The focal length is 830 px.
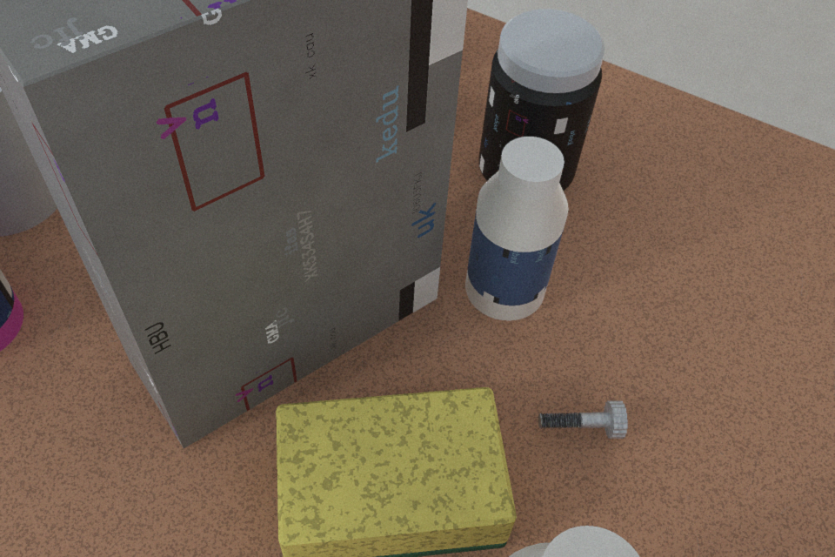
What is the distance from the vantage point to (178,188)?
0.950ft

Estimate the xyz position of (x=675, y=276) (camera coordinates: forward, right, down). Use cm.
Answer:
(49.3, 15.3, -0.1)

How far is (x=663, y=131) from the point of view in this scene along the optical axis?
566mm

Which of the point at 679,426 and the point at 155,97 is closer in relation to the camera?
the point at 155,97

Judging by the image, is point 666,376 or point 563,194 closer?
point 563,194

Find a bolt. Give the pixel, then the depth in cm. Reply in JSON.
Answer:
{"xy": [604, 419], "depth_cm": 42.1}

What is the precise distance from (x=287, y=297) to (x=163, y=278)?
7.3cm

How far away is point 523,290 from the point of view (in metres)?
0.447

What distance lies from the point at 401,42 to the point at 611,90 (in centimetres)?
31.8

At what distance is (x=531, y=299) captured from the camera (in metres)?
0.458

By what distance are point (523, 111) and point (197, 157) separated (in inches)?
8.98

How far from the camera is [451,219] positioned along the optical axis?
512mm

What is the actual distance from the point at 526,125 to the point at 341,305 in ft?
0.496

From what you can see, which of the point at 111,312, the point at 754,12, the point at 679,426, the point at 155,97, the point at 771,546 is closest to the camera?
the point at 155,97

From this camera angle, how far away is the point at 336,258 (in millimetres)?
382

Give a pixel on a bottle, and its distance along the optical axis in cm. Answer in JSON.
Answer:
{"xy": [517, 231], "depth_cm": 40.9}

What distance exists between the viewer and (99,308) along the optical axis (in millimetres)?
464

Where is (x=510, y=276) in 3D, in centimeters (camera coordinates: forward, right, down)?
(43.6, 4.9, -0.1)

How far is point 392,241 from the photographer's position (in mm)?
403
